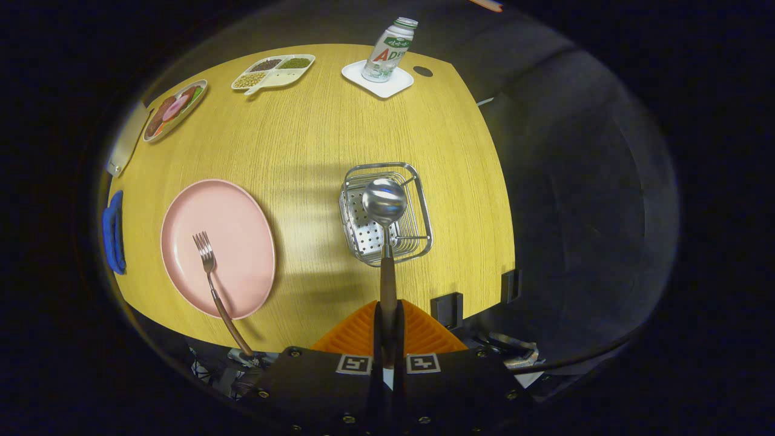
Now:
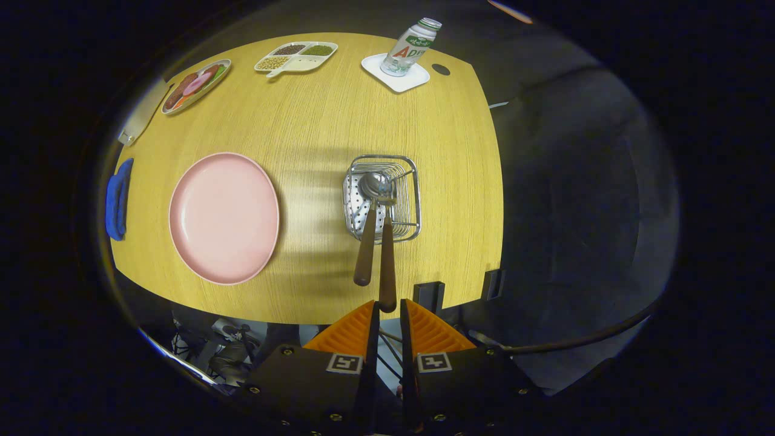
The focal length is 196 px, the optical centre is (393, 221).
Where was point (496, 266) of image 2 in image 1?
[512, 267]
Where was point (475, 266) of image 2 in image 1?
[491, 270]
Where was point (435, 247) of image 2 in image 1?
[447, 258]
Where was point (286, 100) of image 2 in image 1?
[268, 118]
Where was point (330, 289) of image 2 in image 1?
[342, 314]
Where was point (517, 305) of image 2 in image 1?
[535, 302]
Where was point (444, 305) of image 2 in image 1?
[465, 315]
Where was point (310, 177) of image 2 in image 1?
[303, 198]
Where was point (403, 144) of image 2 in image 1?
[397, 152]
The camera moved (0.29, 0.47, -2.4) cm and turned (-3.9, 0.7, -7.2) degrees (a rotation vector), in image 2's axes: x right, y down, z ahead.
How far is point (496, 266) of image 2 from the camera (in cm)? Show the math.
Same point in image 1: (512, 267)
Lens distortion: too large to triangulate
Estimated depth ≈ 40.3 cm
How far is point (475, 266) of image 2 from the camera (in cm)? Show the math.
Same point in image 1: (491, 270)
Lens distortion: too large to triangulate
Estimated depth ≈ 38.1 cm
